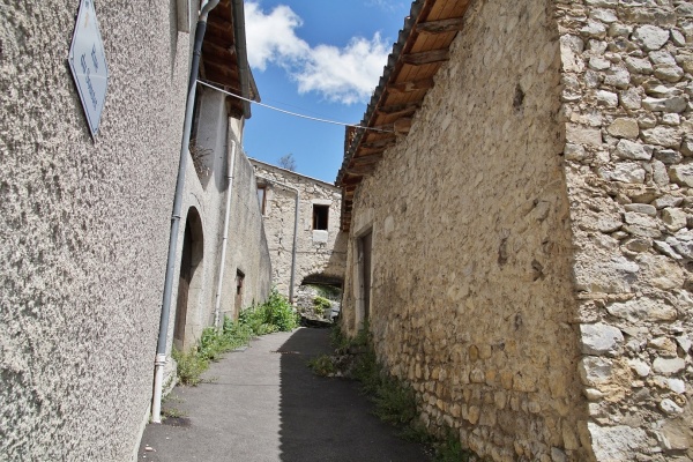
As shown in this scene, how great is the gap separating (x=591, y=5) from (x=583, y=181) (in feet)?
3.69

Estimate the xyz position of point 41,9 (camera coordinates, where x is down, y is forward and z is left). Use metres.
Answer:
(-0.50, 1.17, 0.69)

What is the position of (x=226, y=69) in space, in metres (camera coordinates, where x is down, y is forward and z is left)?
(-2.22, 7.12, 1.64)

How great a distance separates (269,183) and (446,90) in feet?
39.8

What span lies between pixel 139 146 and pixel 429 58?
304 cm

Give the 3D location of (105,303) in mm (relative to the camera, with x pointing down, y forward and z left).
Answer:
(291, 2092, 972)

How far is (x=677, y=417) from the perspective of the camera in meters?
2.47

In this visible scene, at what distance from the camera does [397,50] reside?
14.9 ft

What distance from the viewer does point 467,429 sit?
145 inches

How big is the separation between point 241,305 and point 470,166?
24.8 feet

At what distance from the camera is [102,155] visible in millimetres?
1810

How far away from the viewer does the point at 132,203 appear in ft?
8.00

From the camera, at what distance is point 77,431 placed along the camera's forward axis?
1.81 m

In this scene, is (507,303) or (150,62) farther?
(507,303)

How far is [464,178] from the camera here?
419cm

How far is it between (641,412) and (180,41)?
12.7 ft

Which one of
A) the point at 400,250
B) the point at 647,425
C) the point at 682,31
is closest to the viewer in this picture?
the point at 647,425

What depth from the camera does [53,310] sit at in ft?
4.73

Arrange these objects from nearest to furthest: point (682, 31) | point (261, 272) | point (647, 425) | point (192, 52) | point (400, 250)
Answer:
point (647, 425) → point (682, 31) → point (192, 52) → point (400, 250) → point (261, 272)

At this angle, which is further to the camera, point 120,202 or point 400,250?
point 400,250

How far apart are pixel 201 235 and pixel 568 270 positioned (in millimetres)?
5004

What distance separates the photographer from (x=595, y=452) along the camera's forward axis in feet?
7.73

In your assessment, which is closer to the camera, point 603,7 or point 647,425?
point 647,425
